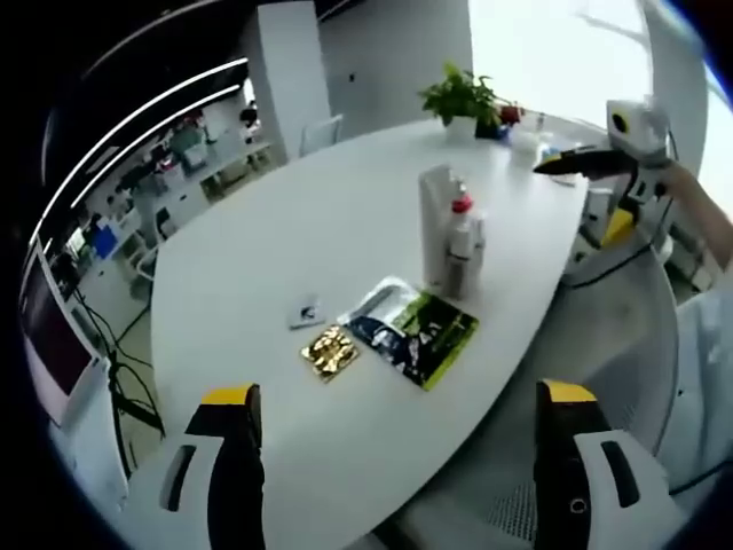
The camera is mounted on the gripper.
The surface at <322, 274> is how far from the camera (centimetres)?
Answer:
41.0cm
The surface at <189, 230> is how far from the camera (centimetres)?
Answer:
70.1cm
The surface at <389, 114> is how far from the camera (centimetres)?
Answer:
236.1cm
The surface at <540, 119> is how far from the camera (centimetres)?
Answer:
112.9cm
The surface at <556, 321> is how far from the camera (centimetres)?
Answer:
29.5cm
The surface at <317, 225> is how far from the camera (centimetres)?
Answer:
53.0cm
